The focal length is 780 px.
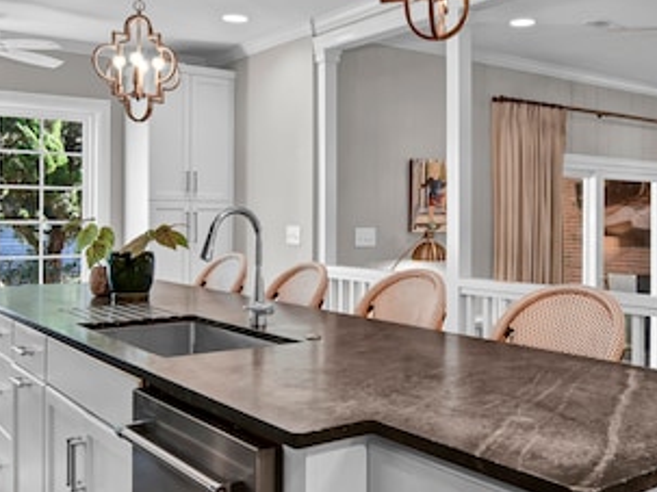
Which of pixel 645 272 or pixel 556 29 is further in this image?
pixel 645 272

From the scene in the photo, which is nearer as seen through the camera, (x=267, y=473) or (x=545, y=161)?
(x=267, y=473)

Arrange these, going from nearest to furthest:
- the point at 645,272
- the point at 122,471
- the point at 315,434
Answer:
the point at 315,434, the point at 122,471, the point at 645,272

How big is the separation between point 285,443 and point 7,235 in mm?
4643

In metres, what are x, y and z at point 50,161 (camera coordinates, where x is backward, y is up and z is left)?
(-5.49, 0.59, 1.91)

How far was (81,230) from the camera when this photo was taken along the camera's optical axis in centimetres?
322

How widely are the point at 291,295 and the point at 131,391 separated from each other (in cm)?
157

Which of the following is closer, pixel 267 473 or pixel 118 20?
pixel 267 473

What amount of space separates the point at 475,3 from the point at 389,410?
2929mm

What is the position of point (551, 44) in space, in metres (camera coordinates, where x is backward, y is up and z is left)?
(-5.30, 1.39, -1.55)

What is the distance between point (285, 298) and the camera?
133 inches

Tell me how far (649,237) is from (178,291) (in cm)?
486

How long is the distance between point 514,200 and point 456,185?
1.89 meters

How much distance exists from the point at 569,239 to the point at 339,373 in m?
4.81

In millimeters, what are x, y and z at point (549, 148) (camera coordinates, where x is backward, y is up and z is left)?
(-5810, 737, -1672)

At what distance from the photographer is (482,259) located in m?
5.56

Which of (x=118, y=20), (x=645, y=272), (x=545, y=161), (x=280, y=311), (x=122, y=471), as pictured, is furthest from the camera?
(x=645, y=272)

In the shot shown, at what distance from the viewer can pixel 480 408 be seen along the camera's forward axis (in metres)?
1.38

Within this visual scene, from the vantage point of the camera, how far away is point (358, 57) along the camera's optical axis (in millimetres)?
5153

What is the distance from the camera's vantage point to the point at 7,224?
5.37 metres

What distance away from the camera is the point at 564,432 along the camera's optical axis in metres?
1.23

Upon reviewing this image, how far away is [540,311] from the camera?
2219 mm

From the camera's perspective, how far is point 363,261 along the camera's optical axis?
523 centimetres
